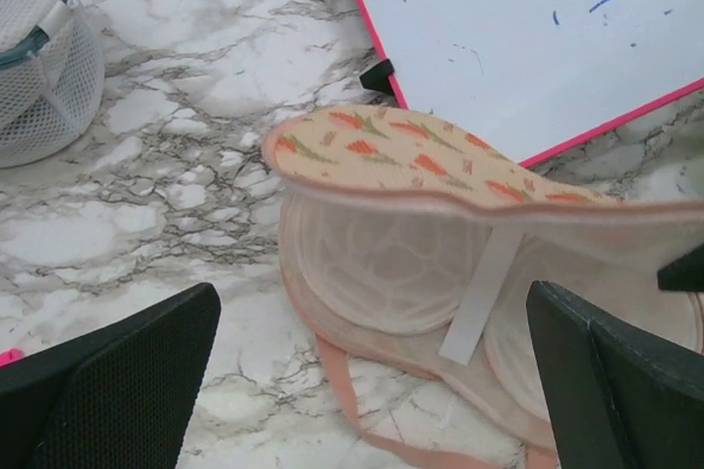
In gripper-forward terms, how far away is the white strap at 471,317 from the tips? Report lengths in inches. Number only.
4

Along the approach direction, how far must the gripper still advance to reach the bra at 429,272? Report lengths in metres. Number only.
0.12

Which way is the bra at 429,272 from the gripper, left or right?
right

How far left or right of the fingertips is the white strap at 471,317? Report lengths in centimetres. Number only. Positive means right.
6

